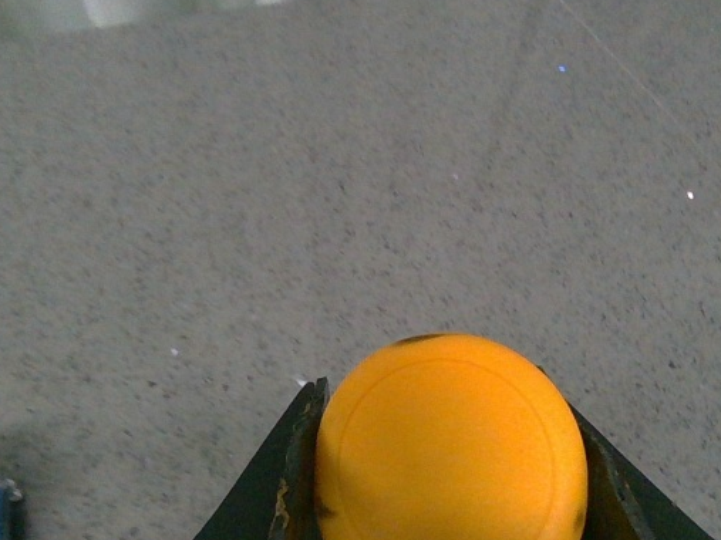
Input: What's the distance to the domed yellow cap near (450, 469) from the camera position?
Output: 7.4 cm.
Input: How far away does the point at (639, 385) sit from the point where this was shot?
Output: 24.9 cm.
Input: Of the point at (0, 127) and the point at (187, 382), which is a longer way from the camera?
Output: The point at (0, 127).
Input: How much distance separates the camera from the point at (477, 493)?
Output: 7.2 cm.
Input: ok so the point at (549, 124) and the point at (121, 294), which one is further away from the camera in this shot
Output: The point at (549, 124).
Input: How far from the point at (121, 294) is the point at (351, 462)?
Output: 21.7 cm.
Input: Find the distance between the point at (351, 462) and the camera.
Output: 7.7 cm.
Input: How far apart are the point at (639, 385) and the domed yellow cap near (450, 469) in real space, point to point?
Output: 20.9 cm.
